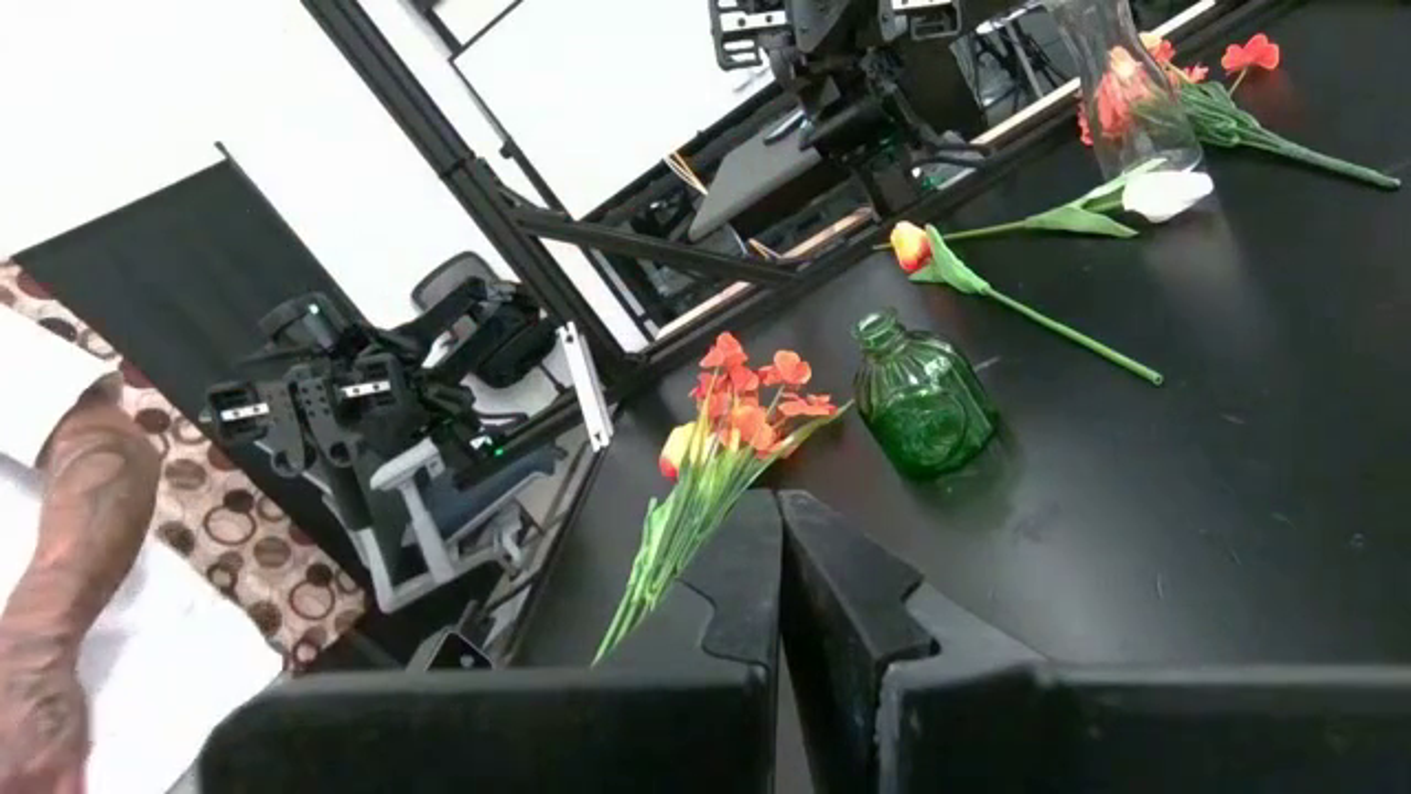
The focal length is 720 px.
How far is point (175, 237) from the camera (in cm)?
213.9
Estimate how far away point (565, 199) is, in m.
3.344
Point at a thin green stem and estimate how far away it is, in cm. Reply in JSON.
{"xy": [1054, 327], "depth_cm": 41.7}
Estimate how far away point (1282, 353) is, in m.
0.303
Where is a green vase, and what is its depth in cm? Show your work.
Location: (929, 411)
Edge pixels: (866, 317), (964, 463)
Apparent size = sqrt((964 - 866)^2 + (463 - 317)^2) = 176 px
Real size ≈ 9.2 cm
Depth = focal length * real size / apparent size = 720 * 9.2 / 176 = 37.6 cm
